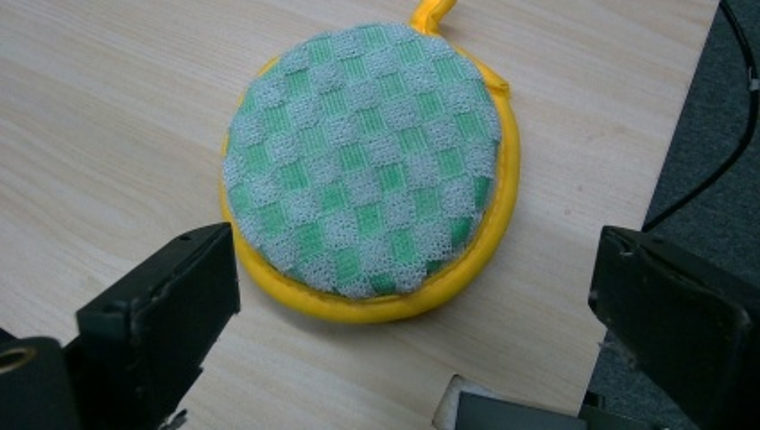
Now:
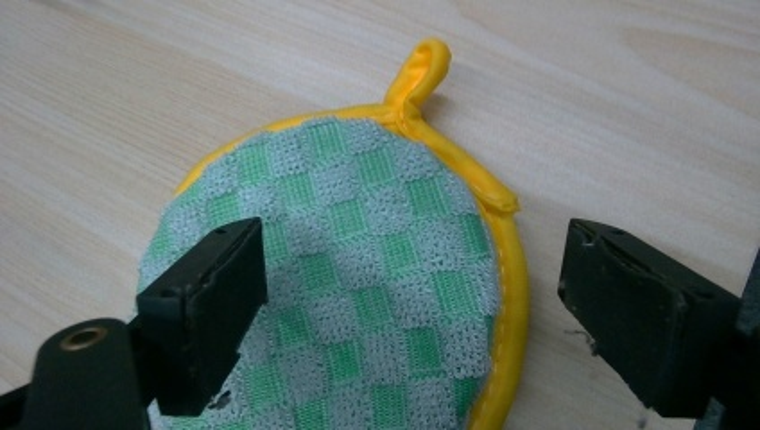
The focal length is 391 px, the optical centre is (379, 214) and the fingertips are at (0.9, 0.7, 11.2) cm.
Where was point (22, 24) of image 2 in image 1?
out of view
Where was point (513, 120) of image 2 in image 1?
[503, 42]
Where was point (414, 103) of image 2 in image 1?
[434, 18]
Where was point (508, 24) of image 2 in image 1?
out of view
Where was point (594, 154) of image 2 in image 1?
[566, 66]
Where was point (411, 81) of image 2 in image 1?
[430, 6]
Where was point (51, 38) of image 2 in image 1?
out of view
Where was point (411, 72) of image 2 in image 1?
[429, 2]
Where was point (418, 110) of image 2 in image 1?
[436, 25]
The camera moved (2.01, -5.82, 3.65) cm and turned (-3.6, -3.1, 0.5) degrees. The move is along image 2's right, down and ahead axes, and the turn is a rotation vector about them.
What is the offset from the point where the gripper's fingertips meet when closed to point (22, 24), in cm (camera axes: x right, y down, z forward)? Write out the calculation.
Same point in image 1: out of view, so can't triangulate
Estimated depth ≈ 17.8 cm
Right of the camera = (x - centre x) * depth / focal length = (22 - 379) * 17.8 / 391 = -16.3 cm
Down from the camera = (y - centre y) * depth / focal length = (24 - 214) * 17.8 / 391 = -8.6 cm
Offset = (right, down, depth) - fingertips = (-16.3, -8.6, 17.8) - (0.9, 0.7, 11.2) = (-17.2, -9.3, 6.6) cm
Between the fingers? no
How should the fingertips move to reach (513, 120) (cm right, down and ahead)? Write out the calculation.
Same point in image 1: (503, 42)
Lens distortion: small
Corrected for the turn = (503, 42) rotated by (3.6, 3.1, -0.5) degrees = (529, 7)
Parallax in y = 7 - 120 = -113 px
Pixels from centre = 7 - 214 = -207 px
Depth = (focal length * move down - pixels from centre * move ahead) / parallax = (391 * (-5.82) - (-207) * 3.65) / (-113) = (-2275.62 - (-755.55)) / (-113) = -1520.07 / (-113) = 13.5 cm
Right of the camera = (x - centre x) * depth / focal length = (513 - 379) * 13.5 / 391 = 4.6 cm
Down from the camera = (y - centre y) * depth / focal length = (120 - 214) * 13.5 / 391 = -3.2 cm
Offset = (right, down, depth) - fingertips = (4.6, -3.2, 13.5) - (0.9, 0.7, 11.2) = (3.7, -3.9, 2.3) cm
Between the fingers? no
